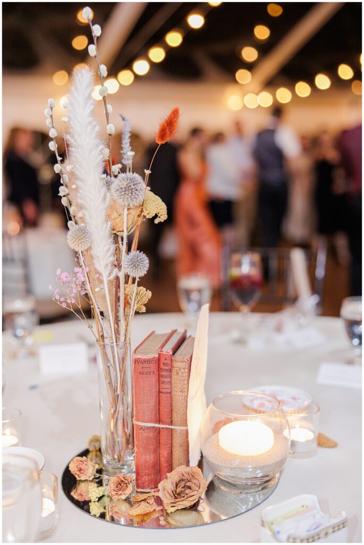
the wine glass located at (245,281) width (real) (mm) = 74
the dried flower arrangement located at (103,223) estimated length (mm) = 562
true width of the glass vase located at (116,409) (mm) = 42
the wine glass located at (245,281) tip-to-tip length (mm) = 199
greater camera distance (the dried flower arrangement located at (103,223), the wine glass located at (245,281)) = wine glass
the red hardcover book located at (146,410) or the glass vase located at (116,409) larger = red hardcover book
